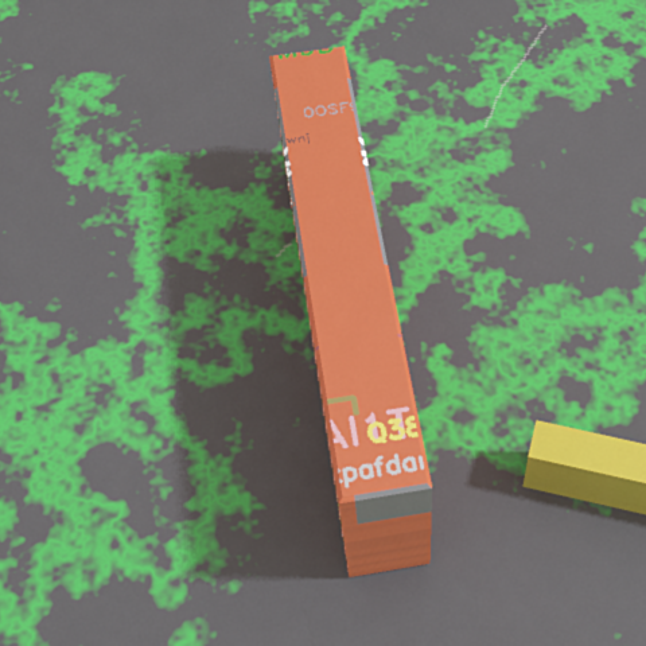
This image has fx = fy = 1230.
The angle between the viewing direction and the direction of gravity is 31°.
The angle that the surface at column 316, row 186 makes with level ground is 0°.
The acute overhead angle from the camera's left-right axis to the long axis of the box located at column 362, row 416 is 82°.
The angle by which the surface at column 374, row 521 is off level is 90°.
